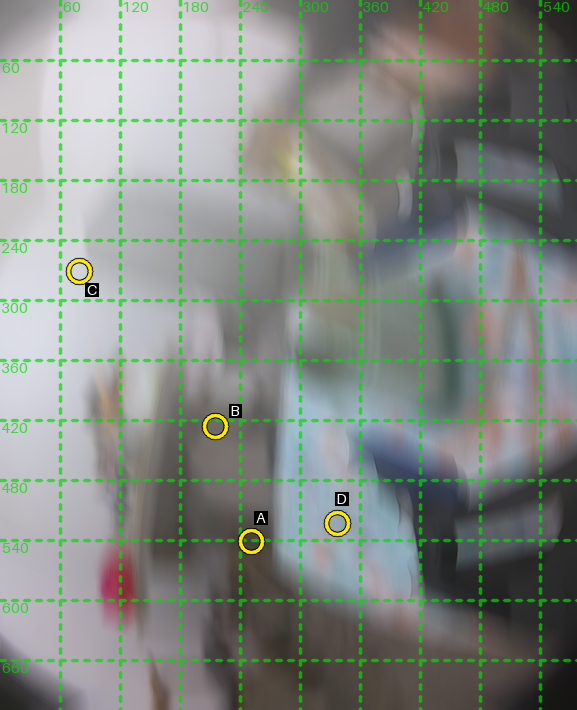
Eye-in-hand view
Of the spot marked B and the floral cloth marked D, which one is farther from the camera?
the spot marked B
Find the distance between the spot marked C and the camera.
~1.87 meters
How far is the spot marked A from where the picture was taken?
~1.01 meters
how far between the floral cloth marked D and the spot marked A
~0.97 meters
